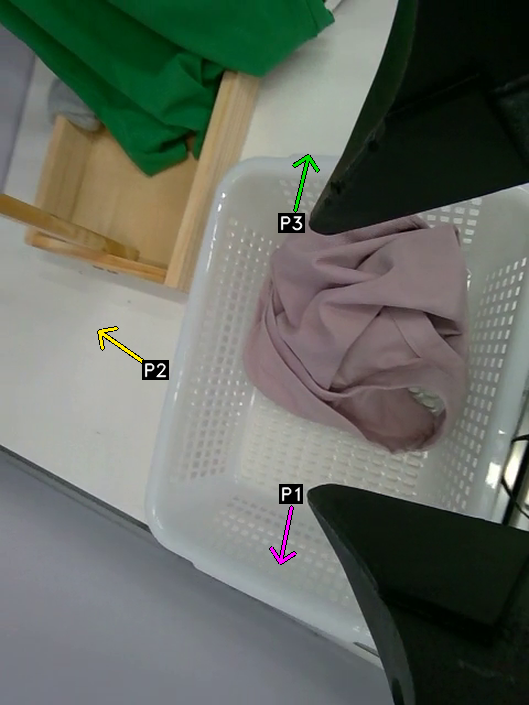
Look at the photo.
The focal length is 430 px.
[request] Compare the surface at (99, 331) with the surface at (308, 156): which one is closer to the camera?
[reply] the surface at (308, 156)
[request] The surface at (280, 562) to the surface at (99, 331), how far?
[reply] about 35.7cm
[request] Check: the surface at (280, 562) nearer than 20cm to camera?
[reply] no
